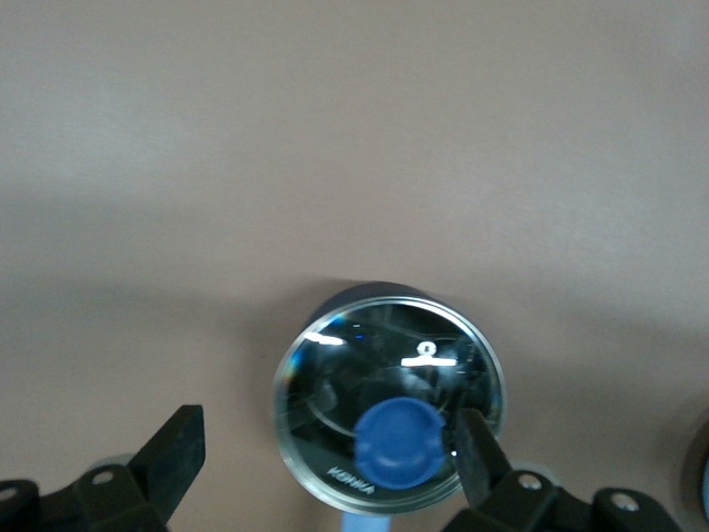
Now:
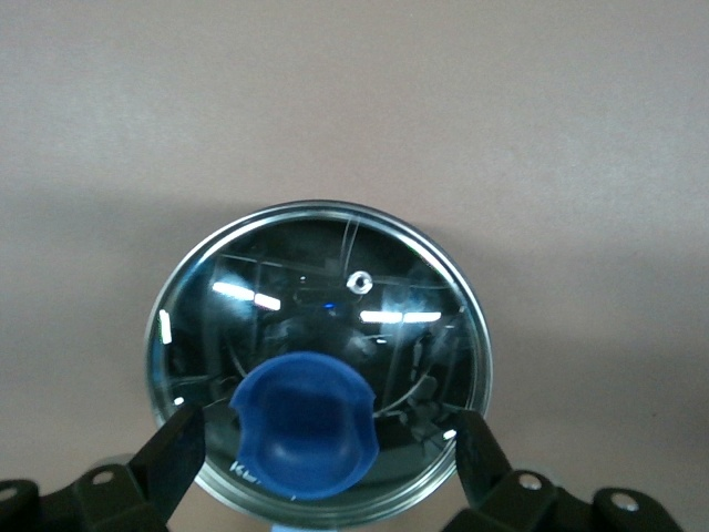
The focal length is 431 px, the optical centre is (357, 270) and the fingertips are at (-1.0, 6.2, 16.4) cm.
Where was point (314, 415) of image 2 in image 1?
[405, 436]
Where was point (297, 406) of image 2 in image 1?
[395, 431]
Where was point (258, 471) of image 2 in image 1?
[371, 471]
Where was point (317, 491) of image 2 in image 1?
[406, 484]
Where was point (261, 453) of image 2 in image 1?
[372, 461]
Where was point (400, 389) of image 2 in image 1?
[452, 417]
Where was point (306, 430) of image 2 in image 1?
[399, 445]
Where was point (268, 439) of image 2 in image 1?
[376, 452]
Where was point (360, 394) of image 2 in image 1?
[435, 423]
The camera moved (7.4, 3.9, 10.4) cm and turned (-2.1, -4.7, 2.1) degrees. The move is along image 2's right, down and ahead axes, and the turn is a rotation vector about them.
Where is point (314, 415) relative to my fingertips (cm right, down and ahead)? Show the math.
In image 1: (405, 436)
Lens distortion: small
With the camera's turn undone = (405, 436) rotated by (2.1, 4.7, -2.1) degrees = (446, 418)
Parallax in x = 446 - 314 = 132 px
Pixels from centre = 446 - 357 = 89 px
Depth = (focal length * move right - pixels from centre * move ahead) / parallax = (431 * 7.4 - 89 * 10.4) / 132 = (3189.4 - 925.6) / 132 = 2263.8 / 132 = 17.2 cm
Right of the camera = (x - centre x) * depth / focal length = (314 - 357) * 17.2 / 431 = -1.7 cm
Down from the camera = (y - centre y) * depth / focal length = (415 - 270) * 17.2 / 431 = 5.8 cm
From the fingertips = (right, down, depth) - fingertips = (-1.7, 5.8, 17.2) - (-1.0, 6.2, 16.4) = (-0.7, -0.4, 0.8) cm
Between the fingers? maybe
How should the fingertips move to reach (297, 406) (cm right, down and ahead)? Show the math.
In image 1: (395, 431)
Lens distortion: small
With the camera's turn undone = (395, 431) rotated by (2.1, 4.7, -2.1) degrees = (436, 413)
Parallax in x = 436 - 297 = 139 px
Pixels from centre = 436 - 357 = 79 px
Depth = (focal length * move right - pixels from centre * move ahead) / parallax = (431 * 7.4 - 79 * 10.4) / 139 = (3189.4 - 821.6) / 139 = 2367.8 / 139 = 17.0 cm
Right of the camera = (x - centre x) * depth / focal length = (297 - 357) * 17.0 / 431 = -2.4 cm
Down from the camera = (y - centre y) * depth / focal length = (406 - 270) * 17.0 / 431 = 5.4 cm
From the fingertips = (right, down, depth) - fingertips = (-2.4, 5.4, 17.0) - (-1.0, 6.2, 16.4) = (-1.4, -0.8, 0.6) cm
Between the fingers? maybe
